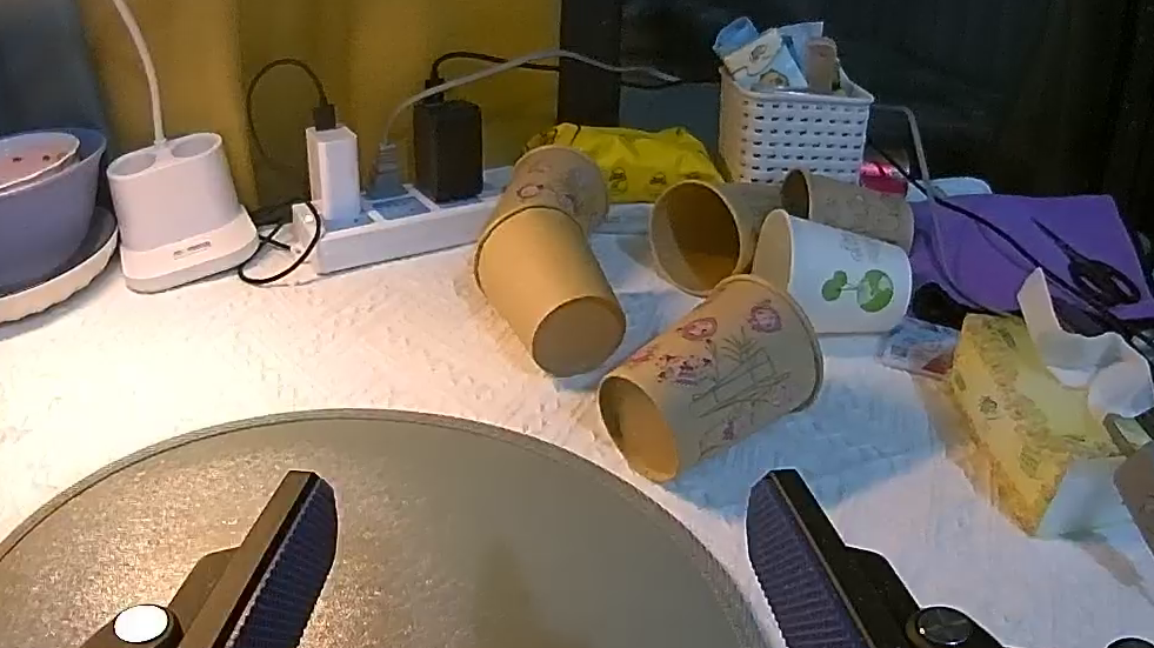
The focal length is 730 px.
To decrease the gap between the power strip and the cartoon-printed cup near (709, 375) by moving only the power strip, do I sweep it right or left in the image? Right
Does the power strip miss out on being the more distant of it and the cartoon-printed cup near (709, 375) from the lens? No
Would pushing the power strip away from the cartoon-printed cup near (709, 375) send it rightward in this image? No
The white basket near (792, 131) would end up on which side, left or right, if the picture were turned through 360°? Right
